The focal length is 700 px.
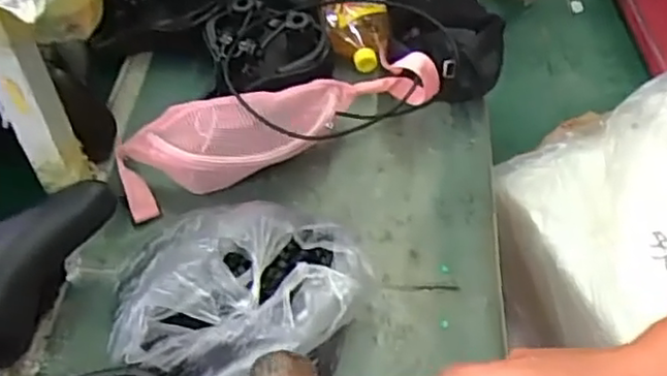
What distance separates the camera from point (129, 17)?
1029mm

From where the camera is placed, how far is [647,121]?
110.1cm

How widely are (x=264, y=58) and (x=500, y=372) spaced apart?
587 mm

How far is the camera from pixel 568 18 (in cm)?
216.7

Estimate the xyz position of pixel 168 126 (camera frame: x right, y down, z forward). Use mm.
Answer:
(-203, -76, 864)

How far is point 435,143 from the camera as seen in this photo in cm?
94.3

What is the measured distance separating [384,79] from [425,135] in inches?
3.78

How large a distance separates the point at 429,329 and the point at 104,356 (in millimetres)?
350

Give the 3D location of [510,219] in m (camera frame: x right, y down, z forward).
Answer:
(0.291, 0.052, 1.150)

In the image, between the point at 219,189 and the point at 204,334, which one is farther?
the point at 219,189

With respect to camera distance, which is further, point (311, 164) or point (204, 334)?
point (311, 164)

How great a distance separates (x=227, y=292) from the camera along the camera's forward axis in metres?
0.68

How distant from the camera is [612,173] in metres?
1.08

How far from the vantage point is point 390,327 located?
2.510ft

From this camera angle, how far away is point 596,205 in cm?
105.2

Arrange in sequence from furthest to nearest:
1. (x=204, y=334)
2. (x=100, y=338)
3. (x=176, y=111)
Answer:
(x=176, y=111) > (x=100, y=338) > (x=204, y=334)

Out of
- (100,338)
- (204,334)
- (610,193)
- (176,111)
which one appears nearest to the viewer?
(204,334)

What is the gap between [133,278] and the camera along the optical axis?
78.0 centimetres

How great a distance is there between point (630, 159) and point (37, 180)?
848mm

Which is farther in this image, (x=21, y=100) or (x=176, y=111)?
(x=176, y=111)

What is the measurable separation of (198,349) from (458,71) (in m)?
0.50

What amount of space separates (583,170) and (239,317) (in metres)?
0.65

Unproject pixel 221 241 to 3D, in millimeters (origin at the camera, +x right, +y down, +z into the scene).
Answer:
(-113, 53, 704)
